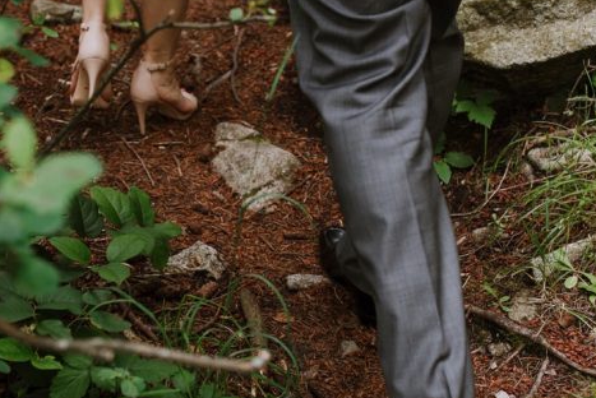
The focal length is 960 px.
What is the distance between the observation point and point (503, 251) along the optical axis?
253 centimetres

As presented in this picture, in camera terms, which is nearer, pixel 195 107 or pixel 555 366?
pixel 555 366

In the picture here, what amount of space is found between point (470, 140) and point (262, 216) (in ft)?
2.21

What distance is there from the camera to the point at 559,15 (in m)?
2.83

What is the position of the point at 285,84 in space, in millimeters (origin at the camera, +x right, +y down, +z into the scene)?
(-45, -380, 3203)

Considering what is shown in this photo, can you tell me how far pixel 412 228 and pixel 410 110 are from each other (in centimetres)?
23

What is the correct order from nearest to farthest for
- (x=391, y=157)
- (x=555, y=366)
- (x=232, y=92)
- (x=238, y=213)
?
1. (x=391, y=157)
2. (x=555, y=366)
3. (x=238, y=213)
4. (x=232, y=92)

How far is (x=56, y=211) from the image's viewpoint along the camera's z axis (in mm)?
798

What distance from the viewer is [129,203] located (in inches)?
85.5

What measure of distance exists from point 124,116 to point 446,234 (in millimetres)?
1420

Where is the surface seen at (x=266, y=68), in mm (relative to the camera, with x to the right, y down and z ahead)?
(-111, -443, 3252)

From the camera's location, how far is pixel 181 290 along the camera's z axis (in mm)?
2278

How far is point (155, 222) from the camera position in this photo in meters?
2.27

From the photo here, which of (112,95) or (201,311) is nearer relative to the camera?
(201,311)

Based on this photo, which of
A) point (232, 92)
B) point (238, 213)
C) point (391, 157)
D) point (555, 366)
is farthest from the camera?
point (232, 92)

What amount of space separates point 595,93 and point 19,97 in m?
1.73

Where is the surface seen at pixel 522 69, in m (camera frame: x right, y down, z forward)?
(0.62, -0.36, 2.72)

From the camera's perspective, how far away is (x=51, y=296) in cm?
191

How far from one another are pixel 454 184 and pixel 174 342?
41.0 inches

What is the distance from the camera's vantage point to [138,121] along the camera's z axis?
9.62ft

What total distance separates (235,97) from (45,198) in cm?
235

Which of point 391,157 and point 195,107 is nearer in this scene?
point 391,157

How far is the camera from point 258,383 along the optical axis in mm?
2106
